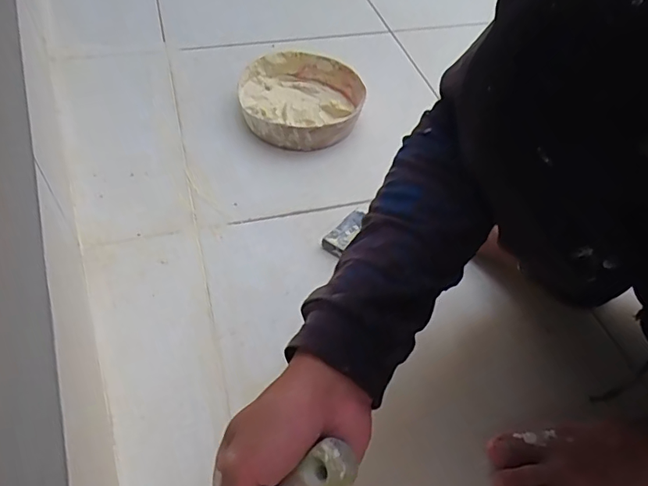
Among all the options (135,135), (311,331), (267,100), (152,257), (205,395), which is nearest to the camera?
(311,331)

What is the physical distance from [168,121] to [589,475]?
2.748ft

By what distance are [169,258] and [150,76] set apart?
0.433 m

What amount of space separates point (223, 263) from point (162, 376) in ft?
0.477

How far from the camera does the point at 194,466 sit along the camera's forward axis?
42.0 centimetres

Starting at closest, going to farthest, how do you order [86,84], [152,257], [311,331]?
[311,331] < [152,257] < [86,84]

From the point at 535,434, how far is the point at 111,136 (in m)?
0.800

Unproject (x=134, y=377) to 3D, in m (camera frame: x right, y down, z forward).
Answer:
(-0.175, 0.124, 0.455)

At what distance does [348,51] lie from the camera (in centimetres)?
90.5

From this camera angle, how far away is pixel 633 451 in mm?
399

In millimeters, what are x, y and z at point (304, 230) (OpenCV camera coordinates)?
(-24, -15, 591)

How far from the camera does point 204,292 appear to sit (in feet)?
1.740

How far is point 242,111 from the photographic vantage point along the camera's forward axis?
27.75 inches

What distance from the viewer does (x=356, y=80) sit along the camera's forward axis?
725 mm

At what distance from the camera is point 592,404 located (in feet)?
1.392

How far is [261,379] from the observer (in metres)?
0.471

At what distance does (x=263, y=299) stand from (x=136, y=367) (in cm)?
14.2

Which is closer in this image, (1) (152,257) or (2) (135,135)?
(1) (152,257)

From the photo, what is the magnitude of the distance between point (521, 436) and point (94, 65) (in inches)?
31.36

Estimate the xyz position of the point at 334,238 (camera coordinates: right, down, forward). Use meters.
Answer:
(0.012, -0.005, 0.568)

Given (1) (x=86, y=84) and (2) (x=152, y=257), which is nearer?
(2) (x=152, y=257)

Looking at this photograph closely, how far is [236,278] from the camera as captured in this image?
546 millimetres

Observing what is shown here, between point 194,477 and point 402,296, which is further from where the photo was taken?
point 194,477
